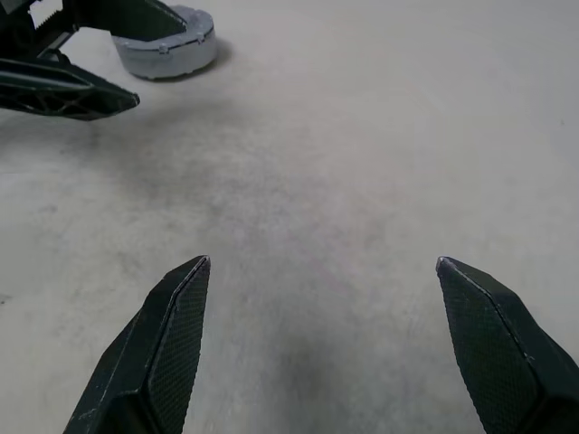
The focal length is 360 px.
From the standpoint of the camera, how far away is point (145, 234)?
191mm

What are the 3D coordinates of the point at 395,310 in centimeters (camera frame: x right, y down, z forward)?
(4.9, 4.2, 15.8)

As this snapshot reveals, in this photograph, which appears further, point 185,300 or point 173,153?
point 173,153

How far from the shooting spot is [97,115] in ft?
0.572

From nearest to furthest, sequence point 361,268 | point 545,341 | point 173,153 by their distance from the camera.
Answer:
point 545,341
point 361,268
point 173,153

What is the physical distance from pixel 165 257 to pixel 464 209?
16.1 cm

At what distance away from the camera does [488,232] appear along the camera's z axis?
183 mm

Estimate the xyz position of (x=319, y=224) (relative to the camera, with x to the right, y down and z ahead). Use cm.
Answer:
(1.8, 0.4, 19.2)

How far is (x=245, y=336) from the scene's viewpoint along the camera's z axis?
0.502 ft

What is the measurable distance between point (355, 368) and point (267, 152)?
14.3cm

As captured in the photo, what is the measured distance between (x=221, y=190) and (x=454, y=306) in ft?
0.497

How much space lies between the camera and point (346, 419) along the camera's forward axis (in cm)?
13.1

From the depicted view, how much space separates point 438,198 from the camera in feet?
0.660

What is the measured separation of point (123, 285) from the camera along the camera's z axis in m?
0.169

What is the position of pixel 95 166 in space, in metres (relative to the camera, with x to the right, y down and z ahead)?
(-0.122, -0.032, 0.227)

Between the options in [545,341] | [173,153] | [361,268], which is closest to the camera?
[545,341]

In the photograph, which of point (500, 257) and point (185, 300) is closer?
point (185, 300)

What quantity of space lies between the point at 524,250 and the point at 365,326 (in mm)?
91

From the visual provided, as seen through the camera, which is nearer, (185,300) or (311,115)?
(185,300)

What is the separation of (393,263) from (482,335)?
9.6cm

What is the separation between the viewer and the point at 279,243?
0.606 feet

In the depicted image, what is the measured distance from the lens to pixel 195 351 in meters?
0.086

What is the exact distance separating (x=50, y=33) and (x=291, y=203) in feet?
0.508
